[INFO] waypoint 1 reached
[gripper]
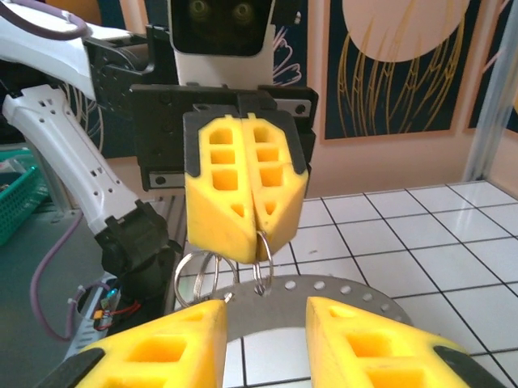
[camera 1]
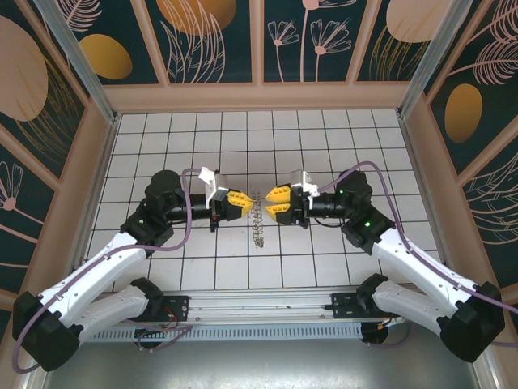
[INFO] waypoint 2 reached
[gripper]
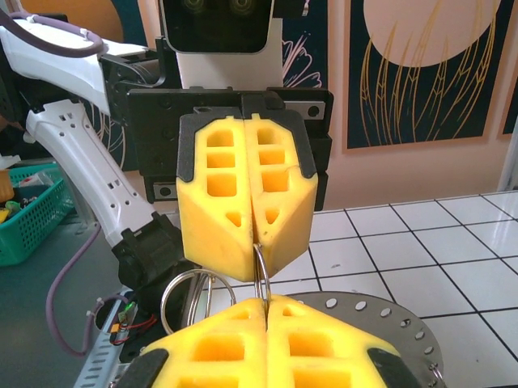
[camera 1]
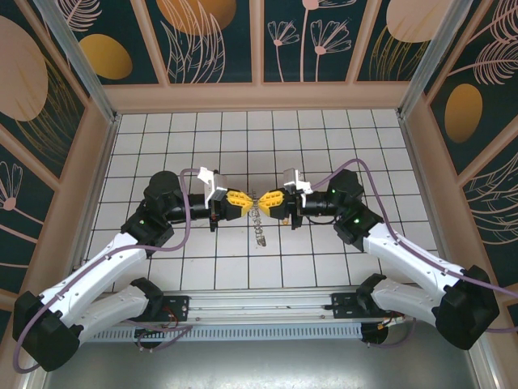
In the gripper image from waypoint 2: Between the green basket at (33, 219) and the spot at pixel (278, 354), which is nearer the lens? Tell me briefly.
That's the spot at pixel (278, 354).
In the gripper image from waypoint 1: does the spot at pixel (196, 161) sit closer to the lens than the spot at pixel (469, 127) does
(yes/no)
Yes
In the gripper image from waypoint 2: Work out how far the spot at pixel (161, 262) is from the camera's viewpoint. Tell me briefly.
Around 0.421 m.
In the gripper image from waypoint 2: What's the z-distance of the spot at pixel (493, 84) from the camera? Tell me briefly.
Depth: 0.667 m.
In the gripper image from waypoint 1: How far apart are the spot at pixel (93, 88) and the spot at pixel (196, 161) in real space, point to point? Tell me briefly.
Roughly 0.207 m in a straight line.
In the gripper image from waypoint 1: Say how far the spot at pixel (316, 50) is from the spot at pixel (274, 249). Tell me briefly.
~0.630 m
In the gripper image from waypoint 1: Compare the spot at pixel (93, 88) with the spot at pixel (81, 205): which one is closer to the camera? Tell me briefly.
The spot at pixel (93, 88) is the nearer one.
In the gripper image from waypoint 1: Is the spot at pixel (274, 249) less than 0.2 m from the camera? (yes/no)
Yes
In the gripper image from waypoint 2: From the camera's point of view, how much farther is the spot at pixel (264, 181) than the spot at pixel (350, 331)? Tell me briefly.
Close to 0.047 m.
